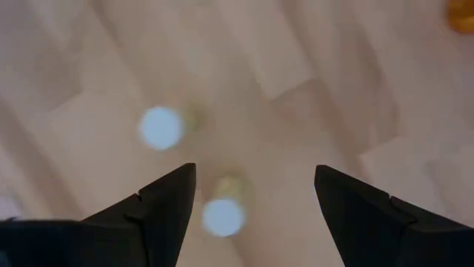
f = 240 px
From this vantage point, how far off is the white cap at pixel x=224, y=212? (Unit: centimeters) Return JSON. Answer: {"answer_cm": 15}
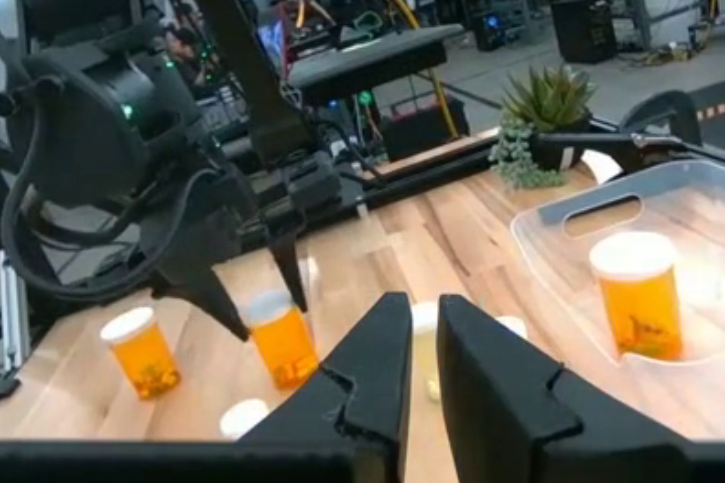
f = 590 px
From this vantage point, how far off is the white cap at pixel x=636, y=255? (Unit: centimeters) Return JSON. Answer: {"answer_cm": 35}
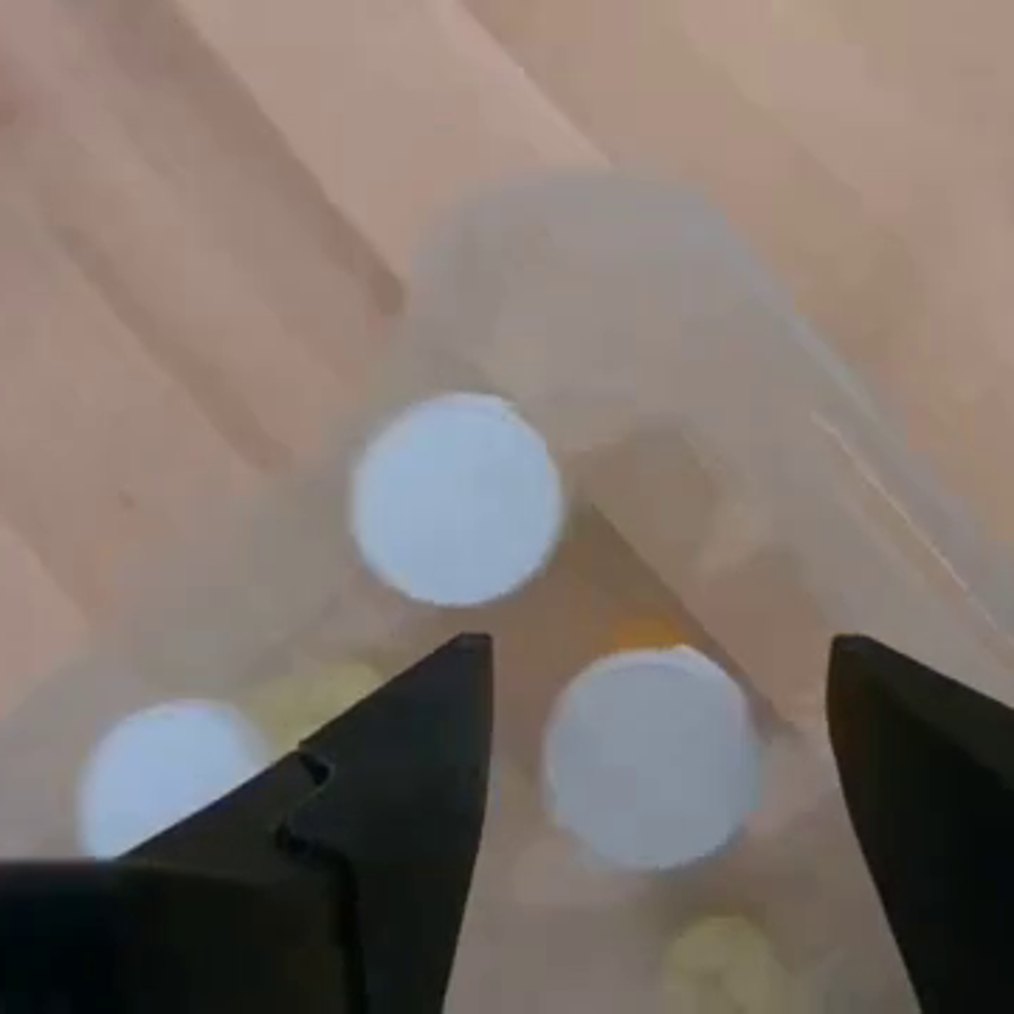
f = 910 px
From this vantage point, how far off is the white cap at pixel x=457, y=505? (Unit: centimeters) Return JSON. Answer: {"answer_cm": 11}
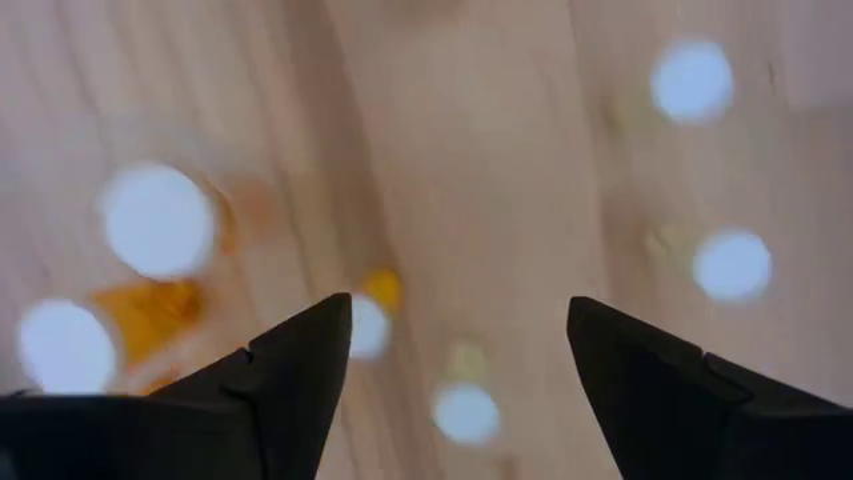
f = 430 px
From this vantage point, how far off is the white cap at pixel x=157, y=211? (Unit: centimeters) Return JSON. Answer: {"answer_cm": 16}
